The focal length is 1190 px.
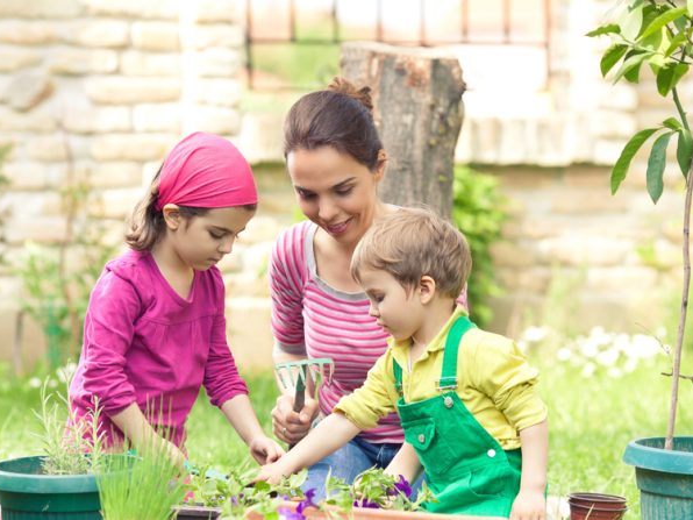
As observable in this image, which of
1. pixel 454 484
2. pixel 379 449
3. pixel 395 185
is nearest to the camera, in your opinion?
pixel 454 484

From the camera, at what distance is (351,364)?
10.5 feet

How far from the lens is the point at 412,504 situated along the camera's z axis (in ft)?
7.97

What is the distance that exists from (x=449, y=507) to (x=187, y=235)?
2.97ft

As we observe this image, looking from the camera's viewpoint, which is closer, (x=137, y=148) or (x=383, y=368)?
(x=383, y=368)

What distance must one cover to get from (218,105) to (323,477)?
4.16 metres

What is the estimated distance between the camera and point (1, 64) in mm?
6816

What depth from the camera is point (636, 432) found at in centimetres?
500

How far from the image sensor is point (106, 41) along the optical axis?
22.5 feet

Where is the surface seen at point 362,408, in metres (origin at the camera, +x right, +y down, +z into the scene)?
(0.04, 0.34, 2.76)

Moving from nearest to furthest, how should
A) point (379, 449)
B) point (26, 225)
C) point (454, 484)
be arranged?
point (454, 484) → point (379, 449) → point (26, 225)

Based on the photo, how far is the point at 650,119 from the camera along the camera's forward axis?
7229 millimetres

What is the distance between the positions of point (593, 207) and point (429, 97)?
3.19 meters

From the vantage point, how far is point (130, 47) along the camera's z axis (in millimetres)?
6911

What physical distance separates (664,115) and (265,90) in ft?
7.91

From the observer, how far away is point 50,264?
6558 millimetres

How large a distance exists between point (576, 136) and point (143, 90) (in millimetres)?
2554

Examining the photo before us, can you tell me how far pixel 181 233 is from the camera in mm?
2927

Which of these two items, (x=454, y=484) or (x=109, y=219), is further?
(x=109, y=219)

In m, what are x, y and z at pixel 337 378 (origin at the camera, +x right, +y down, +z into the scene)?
(-0.02, 0.32, 3.24)

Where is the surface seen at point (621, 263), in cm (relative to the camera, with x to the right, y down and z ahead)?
(166, 2, 725)

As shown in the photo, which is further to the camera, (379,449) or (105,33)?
(105,33)

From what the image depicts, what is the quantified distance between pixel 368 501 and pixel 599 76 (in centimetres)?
508
